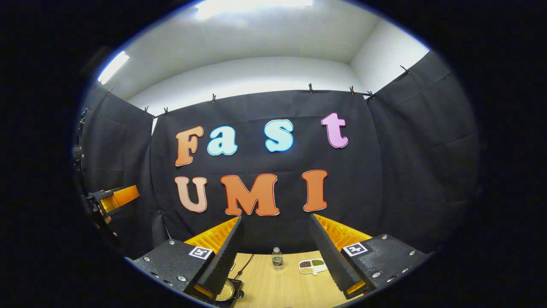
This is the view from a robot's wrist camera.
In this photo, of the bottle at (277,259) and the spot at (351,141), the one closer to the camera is the bottle at (277,259).
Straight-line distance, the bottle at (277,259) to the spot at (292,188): 50 cm.
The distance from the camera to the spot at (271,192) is 83 cm.
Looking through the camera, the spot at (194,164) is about 84 cm away.
